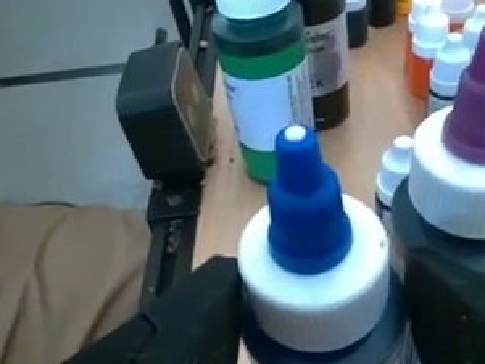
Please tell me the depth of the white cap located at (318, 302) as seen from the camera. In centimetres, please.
9
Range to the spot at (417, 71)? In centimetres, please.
26
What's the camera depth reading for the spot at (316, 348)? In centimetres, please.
9
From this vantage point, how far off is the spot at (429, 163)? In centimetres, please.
10
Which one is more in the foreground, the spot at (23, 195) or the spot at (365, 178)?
spot at (365, 178)
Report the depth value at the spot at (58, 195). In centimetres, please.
146
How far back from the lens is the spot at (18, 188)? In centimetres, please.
151
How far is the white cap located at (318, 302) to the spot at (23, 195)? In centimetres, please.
153
